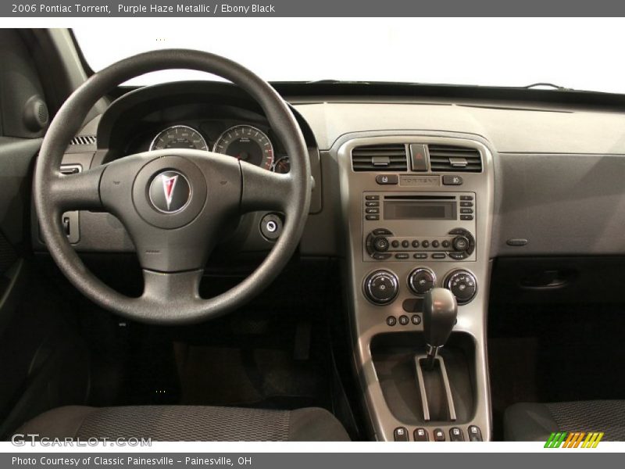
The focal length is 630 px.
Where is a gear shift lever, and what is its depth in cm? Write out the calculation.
Position in the image: (437, 321)
Opposite edges: (430, 369), (443, 288)
Size in pixels = √((443 - 430)² + (369 - 288)²) = 82 px
Physical size ≈ 12.2 cm
Distance = focal length · physical size / size in pixels = 630 · 12.2 / 82 = 93.7 cm
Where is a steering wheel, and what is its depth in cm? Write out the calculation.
Position in the image: (172, 197)
Opposite edges: (36, 209), (310, 187)
Size in pixels = √((310 - 36)² + (209 - 187)²) = 275 px
Physical size ≈ 39.2 cm
Distance = focal length · physical size / size in pixels = 630 · 39.2 / 275 = 89.8 cm
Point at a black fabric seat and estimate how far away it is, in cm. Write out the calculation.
Position in the image: (187, 422)
Opposite edges: (16, 431), (344, 429)
Size in pixels = √((344 - 16)² + (431 - 429)²) = 328 px
Physical size ≈ 47.7 cm
Distance = focal length · physical size / size in pixels = 630 · 47.7 / 328 = 91.6 cm
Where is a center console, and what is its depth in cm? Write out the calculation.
Position in the image: (403, 270)
Opposite edges: (410, 134), (429, 438)
Size in pixels = √((429 - 410)² + (438 - 134)²) = 305 px
Physical size ≈ 52.4 cm
Distance = focal length · physical size / size in pixels = 630 · 52.4 / 305 = 108.2 cm
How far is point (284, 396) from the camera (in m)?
1.403
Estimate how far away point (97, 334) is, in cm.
134.8
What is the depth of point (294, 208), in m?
0.895
